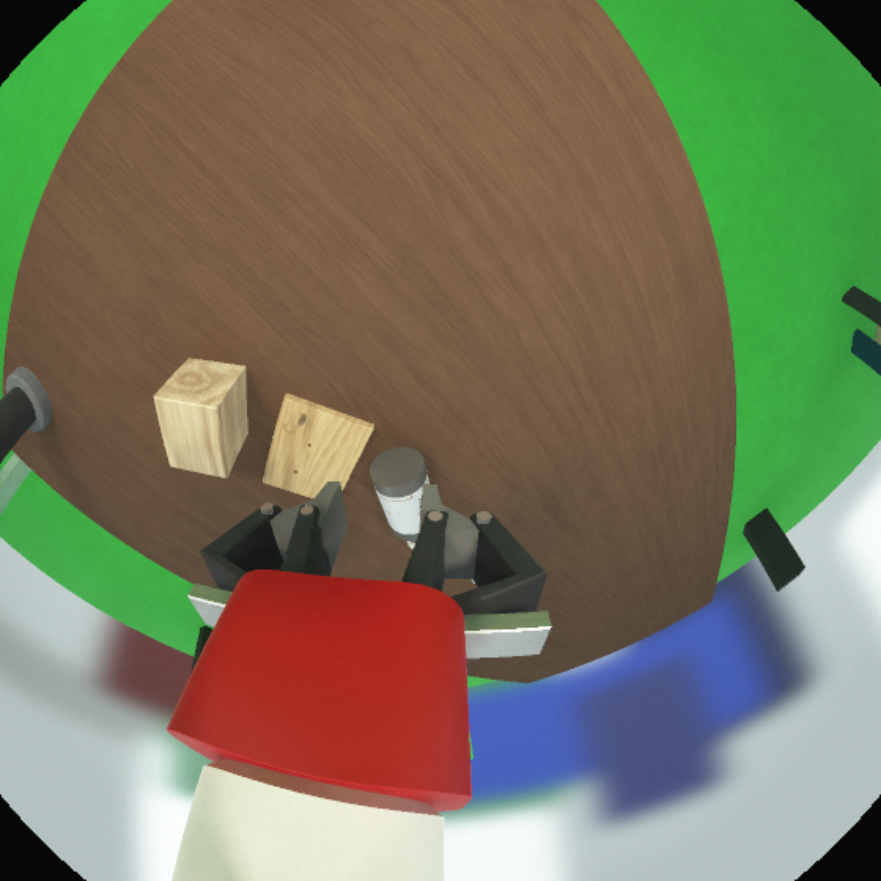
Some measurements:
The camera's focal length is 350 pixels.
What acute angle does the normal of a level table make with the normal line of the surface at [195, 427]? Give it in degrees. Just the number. 0
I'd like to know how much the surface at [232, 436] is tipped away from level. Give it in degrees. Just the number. 90
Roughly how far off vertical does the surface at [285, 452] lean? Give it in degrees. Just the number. 90
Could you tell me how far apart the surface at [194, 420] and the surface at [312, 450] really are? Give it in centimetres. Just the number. 12.2
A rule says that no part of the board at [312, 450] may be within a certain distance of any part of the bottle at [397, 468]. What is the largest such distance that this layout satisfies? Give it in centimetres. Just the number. 1.4
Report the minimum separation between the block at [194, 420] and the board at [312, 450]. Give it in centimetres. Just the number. 2.6
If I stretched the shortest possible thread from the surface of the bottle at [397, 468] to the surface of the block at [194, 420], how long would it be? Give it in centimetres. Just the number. 12.5
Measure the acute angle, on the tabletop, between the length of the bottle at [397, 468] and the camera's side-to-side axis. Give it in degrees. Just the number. 82
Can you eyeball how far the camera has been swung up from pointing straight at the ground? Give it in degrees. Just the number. 40
